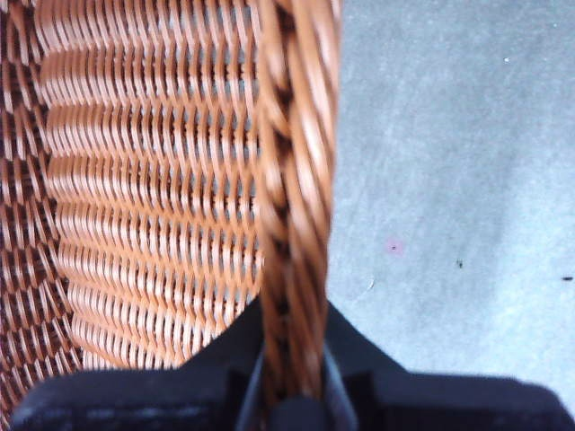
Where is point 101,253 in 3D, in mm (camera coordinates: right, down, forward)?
(-97, 20, 204)

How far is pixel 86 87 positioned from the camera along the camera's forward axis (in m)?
0.193

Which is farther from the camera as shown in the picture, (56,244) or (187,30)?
(56,244)

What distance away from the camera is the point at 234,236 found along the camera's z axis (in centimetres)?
16.8

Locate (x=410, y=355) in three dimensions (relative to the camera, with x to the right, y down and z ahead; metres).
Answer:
(0.071, 0.086, 0.249)

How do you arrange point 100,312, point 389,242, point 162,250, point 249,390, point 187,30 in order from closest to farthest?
point 249,390 < point 187,30 < point 162,250 < point 100,312 < point 389,242

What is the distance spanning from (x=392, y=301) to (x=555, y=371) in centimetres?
9.3

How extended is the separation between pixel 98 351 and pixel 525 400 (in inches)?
8.44

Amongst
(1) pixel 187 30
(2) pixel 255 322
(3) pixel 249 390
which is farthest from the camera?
(1) pixel 187 30

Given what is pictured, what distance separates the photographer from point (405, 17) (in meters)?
0.226

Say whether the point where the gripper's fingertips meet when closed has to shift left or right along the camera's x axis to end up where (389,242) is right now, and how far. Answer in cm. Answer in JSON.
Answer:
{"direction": "right", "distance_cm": 5.7}

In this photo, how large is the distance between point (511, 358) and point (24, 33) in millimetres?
309

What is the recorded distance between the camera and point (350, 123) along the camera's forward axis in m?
0.243

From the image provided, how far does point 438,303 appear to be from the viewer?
239mm

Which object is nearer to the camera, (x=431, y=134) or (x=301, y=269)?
(x=301, y=269)

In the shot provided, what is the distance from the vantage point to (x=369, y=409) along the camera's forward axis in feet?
0.178

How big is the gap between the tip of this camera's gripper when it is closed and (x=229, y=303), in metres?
0.048

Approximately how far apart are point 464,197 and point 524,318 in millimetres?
74

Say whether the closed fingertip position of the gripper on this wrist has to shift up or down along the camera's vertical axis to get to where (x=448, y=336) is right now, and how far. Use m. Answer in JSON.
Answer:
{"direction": "down", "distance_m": 0.046}

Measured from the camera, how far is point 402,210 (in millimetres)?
239

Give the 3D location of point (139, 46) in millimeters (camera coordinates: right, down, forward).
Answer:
(-67, -73, 177)

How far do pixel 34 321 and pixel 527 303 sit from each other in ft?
0.883

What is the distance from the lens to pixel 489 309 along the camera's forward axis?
0.230 metres

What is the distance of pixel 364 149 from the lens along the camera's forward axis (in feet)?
0.796

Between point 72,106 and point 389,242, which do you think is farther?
point 389,242

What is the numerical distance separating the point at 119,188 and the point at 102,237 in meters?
0.029

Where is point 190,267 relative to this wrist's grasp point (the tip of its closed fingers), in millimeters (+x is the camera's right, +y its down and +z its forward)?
(-46, -2, 46)
